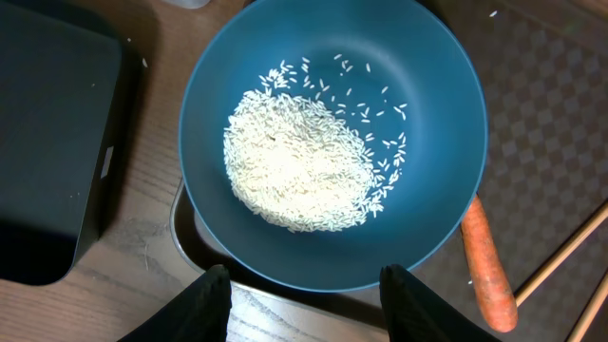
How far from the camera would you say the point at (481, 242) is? Close to 9.9 in.
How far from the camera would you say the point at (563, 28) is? Close to 9.7 in.
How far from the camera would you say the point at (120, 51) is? Close to 7.8 in.
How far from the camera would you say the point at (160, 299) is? Close to 10.3 in.
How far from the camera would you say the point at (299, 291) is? Close to 10.4 in.
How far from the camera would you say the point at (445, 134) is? Close to 8.9 in.
